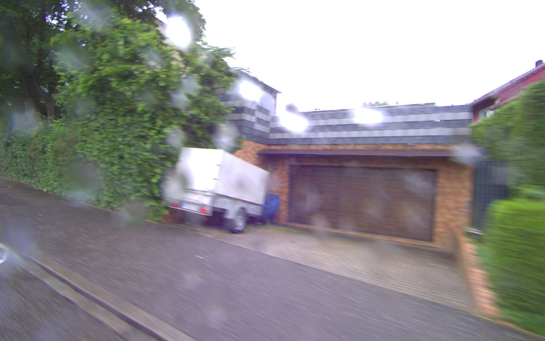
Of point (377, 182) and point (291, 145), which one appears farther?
point (291, 145)

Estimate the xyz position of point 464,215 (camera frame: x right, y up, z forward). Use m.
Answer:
(4.98, -0.93, 7.31)

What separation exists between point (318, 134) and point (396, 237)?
3.94 meters

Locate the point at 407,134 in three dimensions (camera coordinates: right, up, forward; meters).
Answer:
(3.85, 1.21, 8.05)

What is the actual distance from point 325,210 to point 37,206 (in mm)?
7740

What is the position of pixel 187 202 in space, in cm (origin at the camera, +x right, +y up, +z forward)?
(-181, -50, 591)

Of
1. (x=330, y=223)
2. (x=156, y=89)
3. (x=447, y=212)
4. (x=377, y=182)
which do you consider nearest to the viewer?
(x=156, y=89)

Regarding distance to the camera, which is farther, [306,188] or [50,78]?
[50,78]

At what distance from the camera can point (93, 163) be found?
6732 millimetres

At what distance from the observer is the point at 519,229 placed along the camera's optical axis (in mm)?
3101

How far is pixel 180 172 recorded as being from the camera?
20.2 feet

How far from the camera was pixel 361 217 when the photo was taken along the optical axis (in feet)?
29.1

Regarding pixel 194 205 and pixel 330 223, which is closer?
pixel 194 205

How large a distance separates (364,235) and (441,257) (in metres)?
2.29

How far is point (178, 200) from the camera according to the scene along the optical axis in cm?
606

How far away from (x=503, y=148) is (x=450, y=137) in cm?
126

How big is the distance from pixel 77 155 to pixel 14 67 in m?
6.28

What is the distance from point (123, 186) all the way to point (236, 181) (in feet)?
8.13

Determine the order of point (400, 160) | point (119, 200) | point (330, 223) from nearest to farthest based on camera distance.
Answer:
1. point (119, 200)
2. point (400, 160)
3. point (330, 223)

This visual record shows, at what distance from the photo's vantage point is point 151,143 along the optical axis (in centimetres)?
585

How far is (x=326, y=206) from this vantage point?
9469 millimetres

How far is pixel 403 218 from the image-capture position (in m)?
8.29

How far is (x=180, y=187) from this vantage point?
19.8 ft
